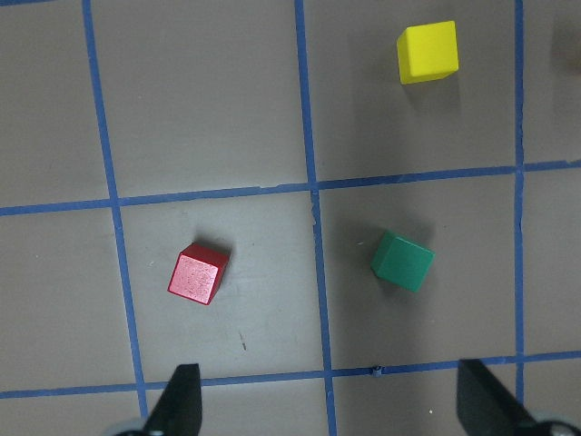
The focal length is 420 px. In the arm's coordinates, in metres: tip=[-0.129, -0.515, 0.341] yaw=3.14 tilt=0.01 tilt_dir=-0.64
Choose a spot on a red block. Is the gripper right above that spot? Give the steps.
Red block: at (198, 272)
Spot straight below the gripper: (308, 237)
Offset right in the picture ≈ -0.124 m
Offset up in the picture ≈ -0.030 m
Picture right, in the arm's axes = (cos(yaw), sin(yaw)) = (cos(3.14), sin(3.14)) = (-1.000, 0.002)
Picture up, in the arm's axes = (-sin(yaw), cos(yaw)) = (-0.002, -1.000)
Move = offset right × picture right + offset up × picture up = -0.124 × (-1.000, 0.002) + (-0.030) × (-0.002, -1.000) = (0.124, 0.030) m
Goal = tip + move = (-0.129, -0.515) + (0.124, 0.030) = (-0.005, -0.485) m
Length of the move = √(0.124² + 0.030²) = 0.128 m
Lined up (within 0.02 m)? 0.128 ≥ 0.02, so no
